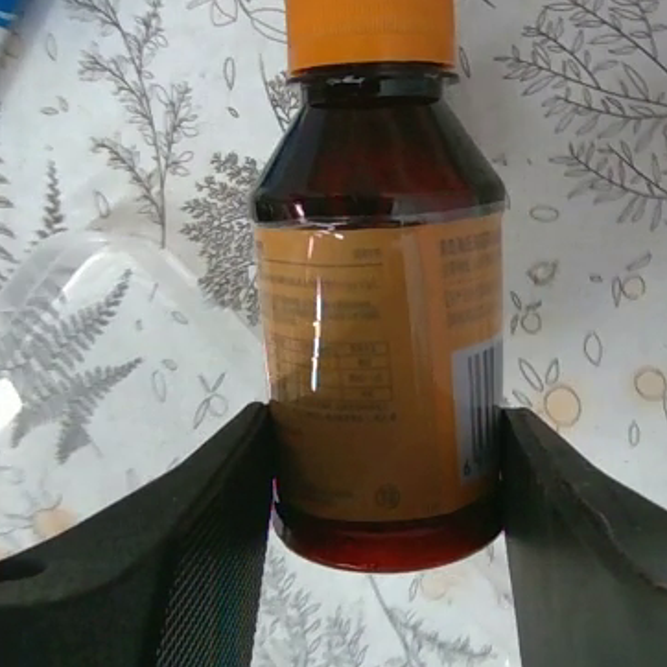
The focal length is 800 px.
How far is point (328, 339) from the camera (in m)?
0.125
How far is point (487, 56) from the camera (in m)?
0.212
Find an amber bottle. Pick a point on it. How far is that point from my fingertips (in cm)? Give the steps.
Where the fingertips would meet: pixel (390, 420), depth ≈ 14.9 cm
Amber bottle: pixel (384, 295), depth ≈ 12.2 cm
Forward = object depth − fingertip depth = 12.2 − 14.9 = -2.7 cm
Right of the fingertips ≈ -0.1 cm
Down from the fingertips ≈ -2.2 cm
Total distance = √(forward² + right² + down²) = √((-2.7)² + (-0.1)² + (-2.2)²) = 3.5 cm
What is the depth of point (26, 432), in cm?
27.0
